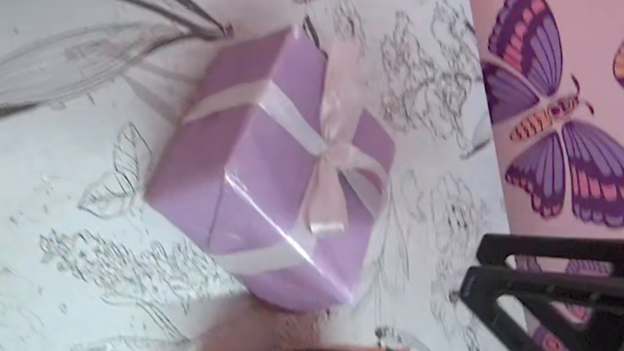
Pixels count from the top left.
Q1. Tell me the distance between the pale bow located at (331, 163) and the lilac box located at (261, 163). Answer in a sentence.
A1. The distance is about 62 millimeters.

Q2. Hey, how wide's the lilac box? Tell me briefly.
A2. Best guess: 158 millimeters.

